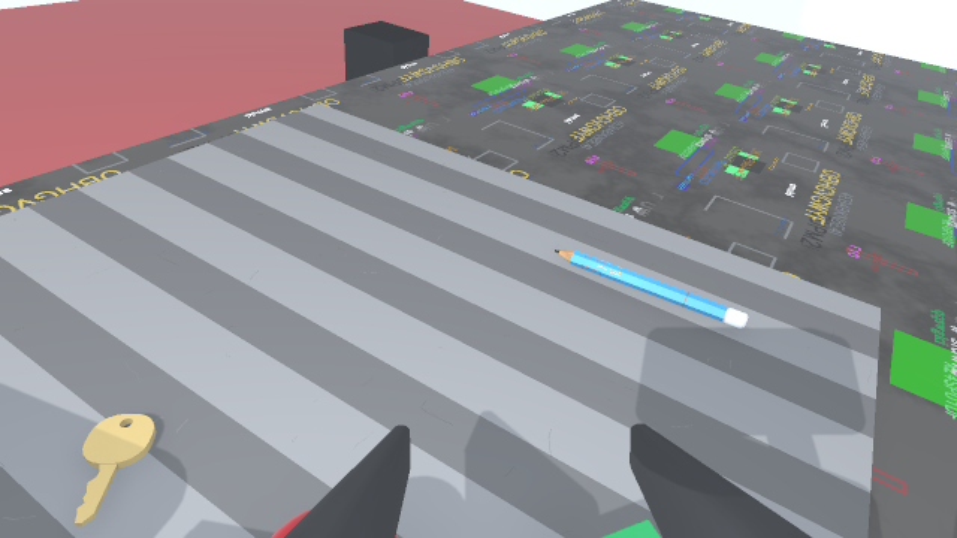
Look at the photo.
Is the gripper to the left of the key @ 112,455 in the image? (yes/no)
no
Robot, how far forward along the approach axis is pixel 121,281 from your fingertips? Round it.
11 cm
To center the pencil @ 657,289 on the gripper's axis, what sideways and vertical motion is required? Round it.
8 cm to the right; 2 cm up
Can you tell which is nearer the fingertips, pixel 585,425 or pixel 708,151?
pixel 585,425
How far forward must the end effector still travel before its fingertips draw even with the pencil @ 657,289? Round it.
13 cm
